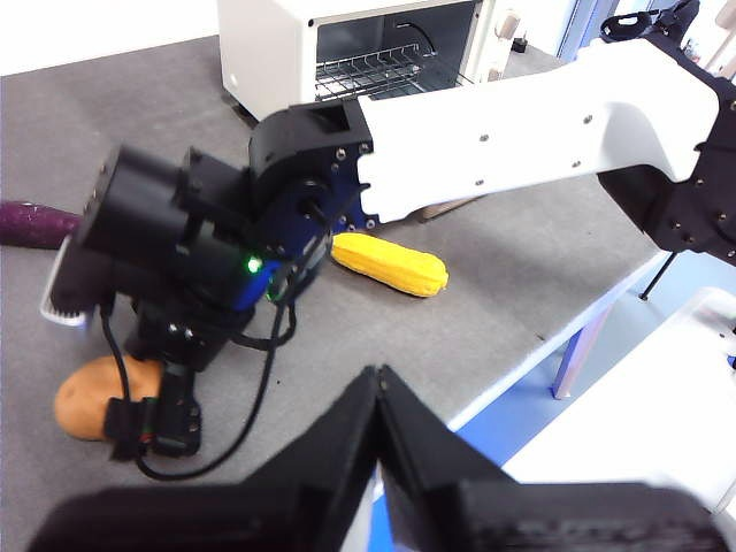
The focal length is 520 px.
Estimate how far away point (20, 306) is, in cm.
48.3
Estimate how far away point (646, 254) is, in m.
0.648
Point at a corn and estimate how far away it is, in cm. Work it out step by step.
Location: (412, 270)
Edges: (384, 282), (395, 244)
Span in the image = sqrt((395 - 384)**2 + (282 - 244)**2) = 40 px
Actual span ~ 4.2 cm
Distance = focal length * actual span / span in the image = 520 * 4.2 / 40 = 54.6 cm
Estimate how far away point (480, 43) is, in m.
0.706
